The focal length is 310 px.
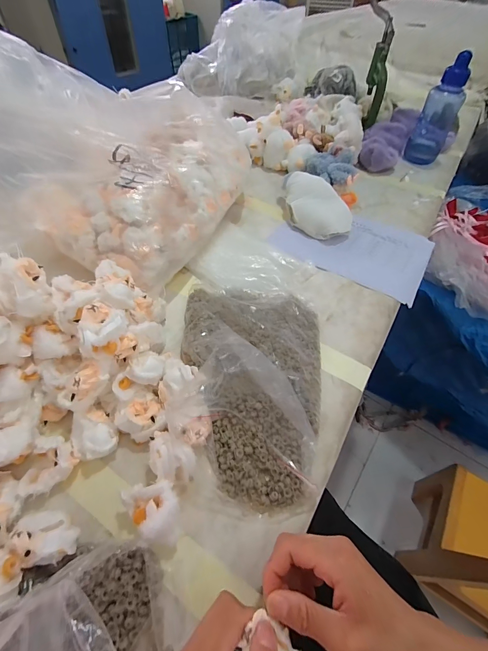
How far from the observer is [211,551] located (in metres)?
0.32

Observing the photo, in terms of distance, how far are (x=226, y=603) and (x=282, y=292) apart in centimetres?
41.4

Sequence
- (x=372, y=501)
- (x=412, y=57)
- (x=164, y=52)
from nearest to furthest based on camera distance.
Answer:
(x=372, y=501), (x=412, y=57), (x=164, y=52)

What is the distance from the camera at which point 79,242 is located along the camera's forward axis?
492 mm

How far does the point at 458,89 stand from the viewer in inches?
28.99

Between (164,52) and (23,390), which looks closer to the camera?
(23,390)

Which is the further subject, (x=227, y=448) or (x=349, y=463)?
(x=349, y=463)

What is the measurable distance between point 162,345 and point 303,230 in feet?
1.29

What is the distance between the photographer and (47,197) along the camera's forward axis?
0.59 metres

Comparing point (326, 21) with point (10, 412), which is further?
point (326, 21)

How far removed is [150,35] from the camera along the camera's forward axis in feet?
6.07

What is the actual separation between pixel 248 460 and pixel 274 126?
784mm

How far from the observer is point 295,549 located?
0.844 ft

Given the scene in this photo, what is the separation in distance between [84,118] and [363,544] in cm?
82.1

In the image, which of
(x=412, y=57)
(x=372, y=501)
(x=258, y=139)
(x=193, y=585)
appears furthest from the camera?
(x=412, y=57)

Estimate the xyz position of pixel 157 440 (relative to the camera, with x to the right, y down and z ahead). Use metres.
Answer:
(-0.096, 0.127, 0.342)

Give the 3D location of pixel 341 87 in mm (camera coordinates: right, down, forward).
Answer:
(320, -777, 1009)

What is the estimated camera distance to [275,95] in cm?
109.3

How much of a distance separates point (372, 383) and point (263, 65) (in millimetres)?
1190

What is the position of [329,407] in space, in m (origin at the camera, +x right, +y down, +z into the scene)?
(0.114, 0.110, 0.411)

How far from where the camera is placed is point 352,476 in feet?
3.34

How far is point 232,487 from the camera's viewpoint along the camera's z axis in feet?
1.13

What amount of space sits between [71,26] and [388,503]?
244.9 centimetres
